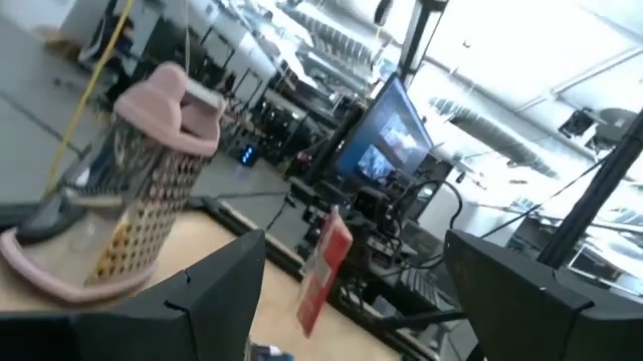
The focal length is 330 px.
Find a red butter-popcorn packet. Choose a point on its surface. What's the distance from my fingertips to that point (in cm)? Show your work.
Where the fingertips would meet: at (354, 240), depth ≈ 11.0 cm
Red butter-popcorn packet: at (334, 244), depth ≈ 41.4 cm
Ahead = object depth - fingertip depth = 41.4 - 11.0 = 30.4 cm
Right of the fingertips ≈ 0.2 cm
Down from the fingertips ≈ 5.8 cm
Total distance = √(ahead² + right² + down²) = √(30.4² + 0.2² + 5.8²) = 30.9 cm
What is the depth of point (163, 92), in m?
0.316
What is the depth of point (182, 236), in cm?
60.7
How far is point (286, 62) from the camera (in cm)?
555.9
